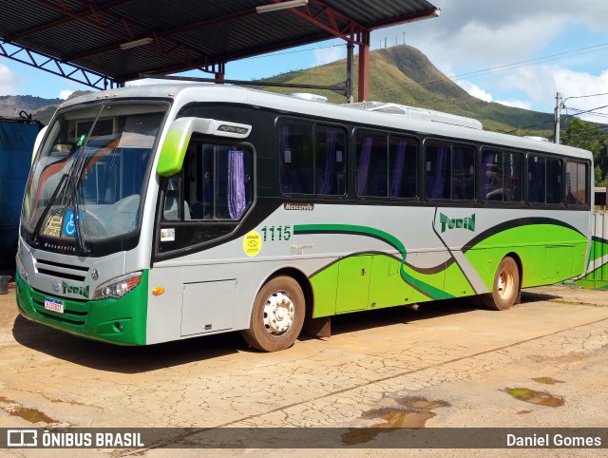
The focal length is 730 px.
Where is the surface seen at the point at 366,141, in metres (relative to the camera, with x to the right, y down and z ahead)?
(0.89, -1.26, 10.43)

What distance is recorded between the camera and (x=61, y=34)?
68.7ft

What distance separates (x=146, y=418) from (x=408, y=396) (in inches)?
103

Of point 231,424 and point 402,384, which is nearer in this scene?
point 231,424

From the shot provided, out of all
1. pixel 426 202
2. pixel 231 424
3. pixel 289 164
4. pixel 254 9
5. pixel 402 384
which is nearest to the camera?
pixel 231 424

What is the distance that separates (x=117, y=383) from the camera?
7445mm

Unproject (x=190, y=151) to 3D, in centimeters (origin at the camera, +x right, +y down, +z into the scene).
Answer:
(-124, -85, 797)

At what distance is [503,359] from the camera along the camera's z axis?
9258 mm

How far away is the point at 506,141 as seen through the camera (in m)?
13.7

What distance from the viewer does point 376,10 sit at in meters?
17.8

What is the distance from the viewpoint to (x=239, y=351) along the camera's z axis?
9.16 metres

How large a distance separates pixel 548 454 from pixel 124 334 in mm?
4214

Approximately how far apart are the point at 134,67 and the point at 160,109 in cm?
1750

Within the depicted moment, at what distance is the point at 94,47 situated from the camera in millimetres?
22125

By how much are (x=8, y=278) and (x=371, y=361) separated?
7.66m

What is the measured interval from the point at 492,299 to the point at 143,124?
8.30 m

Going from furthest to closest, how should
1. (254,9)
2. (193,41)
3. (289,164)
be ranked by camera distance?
(193,41) > (254,9) > (289,164)

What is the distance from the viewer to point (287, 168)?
9164 mm

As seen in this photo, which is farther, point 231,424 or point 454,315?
point 454,315

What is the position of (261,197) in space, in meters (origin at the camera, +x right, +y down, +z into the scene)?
(-0.51, -0.38, 8.77)

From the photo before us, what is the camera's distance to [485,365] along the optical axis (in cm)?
889

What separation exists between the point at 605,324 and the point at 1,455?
10185 mm

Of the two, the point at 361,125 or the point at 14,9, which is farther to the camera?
the point at 14,9
